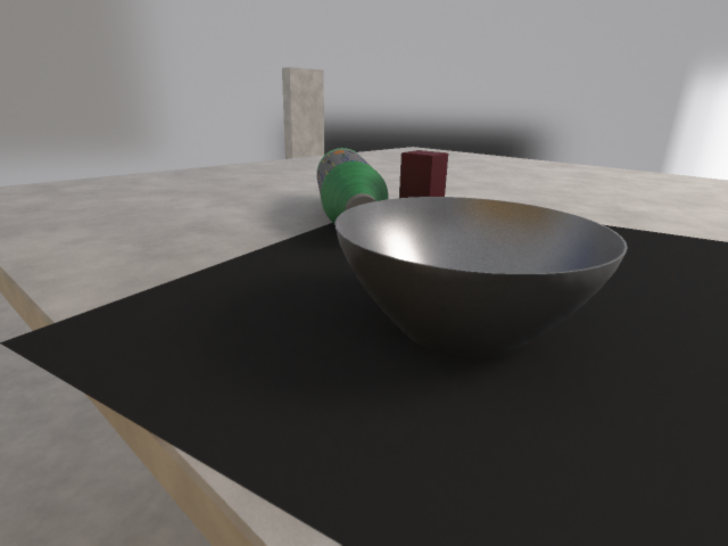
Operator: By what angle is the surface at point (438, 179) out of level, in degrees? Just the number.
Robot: 90
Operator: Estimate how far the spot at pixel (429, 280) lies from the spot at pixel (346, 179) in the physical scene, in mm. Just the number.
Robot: 256
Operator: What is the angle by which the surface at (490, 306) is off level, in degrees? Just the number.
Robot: 64
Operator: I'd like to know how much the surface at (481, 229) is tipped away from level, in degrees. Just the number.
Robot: 62
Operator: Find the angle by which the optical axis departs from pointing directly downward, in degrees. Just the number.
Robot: 69
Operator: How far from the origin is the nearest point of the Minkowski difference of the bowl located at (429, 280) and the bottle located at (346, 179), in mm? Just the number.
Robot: 78
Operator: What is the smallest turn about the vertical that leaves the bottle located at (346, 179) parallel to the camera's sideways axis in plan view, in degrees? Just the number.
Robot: 82
